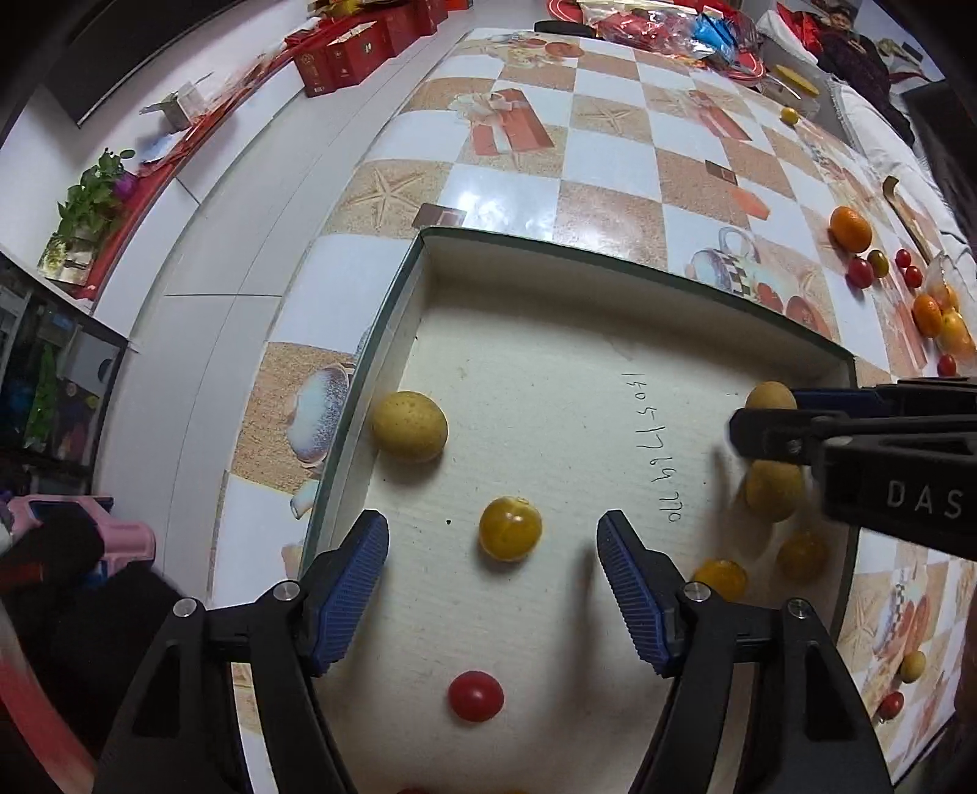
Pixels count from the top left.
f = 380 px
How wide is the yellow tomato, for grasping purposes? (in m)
around 0.021 metres

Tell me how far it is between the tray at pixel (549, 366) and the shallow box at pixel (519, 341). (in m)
around 0.016 metres

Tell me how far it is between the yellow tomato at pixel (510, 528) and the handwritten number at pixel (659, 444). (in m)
around 0.069 metres

